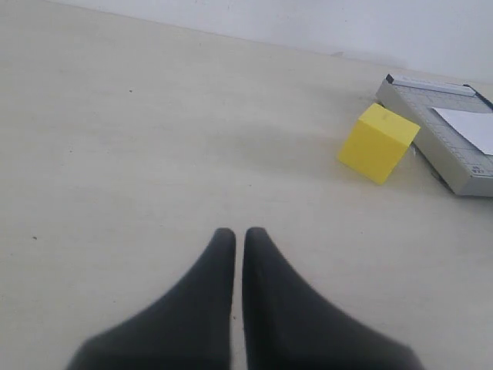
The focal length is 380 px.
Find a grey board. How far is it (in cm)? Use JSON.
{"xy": [454, 172], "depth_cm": 45.8}
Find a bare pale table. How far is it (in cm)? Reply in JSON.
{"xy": [116, 193], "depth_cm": 32.9}
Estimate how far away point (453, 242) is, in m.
0.388
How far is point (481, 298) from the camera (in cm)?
34.0
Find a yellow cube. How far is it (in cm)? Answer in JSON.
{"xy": [377, 143], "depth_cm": 41.5}
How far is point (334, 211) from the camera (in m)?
0.379
